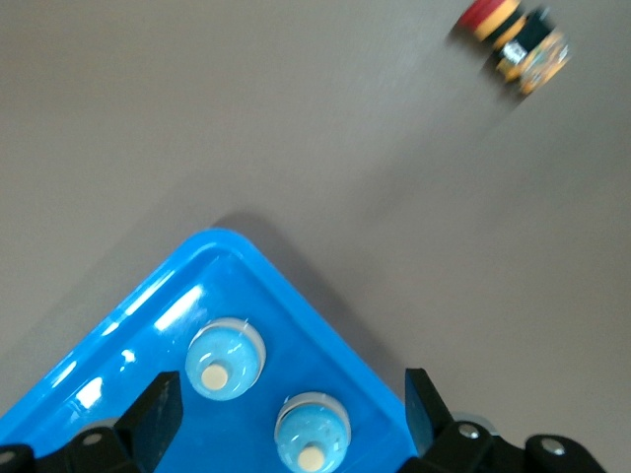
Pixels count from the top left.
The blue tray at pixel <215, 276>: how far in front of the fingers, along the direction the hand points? 6.3in in the pointing direction.
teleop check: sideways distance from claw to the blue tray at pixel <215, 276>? About 2.9in to the left.
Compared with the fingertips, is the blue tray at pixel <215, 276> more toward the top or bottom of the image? The blue tray at pixel <215, 276> is nearer the top of the image than the fingertips.
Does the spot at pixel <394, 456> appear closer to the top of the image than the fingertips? No.
